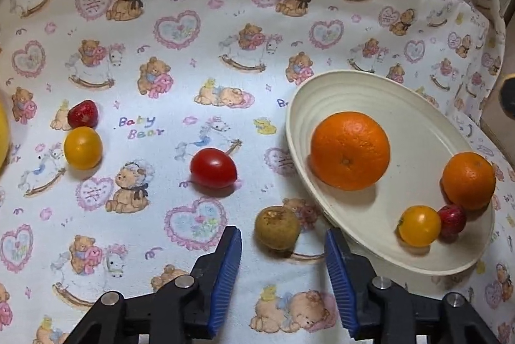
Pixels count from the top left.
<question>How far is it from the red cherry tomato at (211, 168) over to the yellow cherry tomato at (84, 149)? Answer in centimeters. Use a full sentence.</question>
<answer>The estimated distance from the yellow cherry tomato at (84, 149) to the red cherry tomato at (211, 168) is 8.5 centimeters.</answer>
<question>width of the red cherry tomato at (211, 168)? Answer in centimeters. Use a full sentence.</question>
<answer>Side to side, the width of the red cherry tomato at (211, 168) is about 2.7 centimeters.</answer>
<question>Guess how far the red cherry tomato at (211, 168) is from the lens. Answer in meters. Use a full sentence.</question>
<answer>Relative to the camera, the red cherry tomato at (211, 168) sits at a depth of 0.142 meters.</answer>
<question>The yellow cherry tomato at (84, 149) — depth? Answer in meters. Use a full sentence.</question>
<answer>Along the camera's viewing axis, the yellow cherry tomato at (84, 149) is 0.125 meters out.</answer>
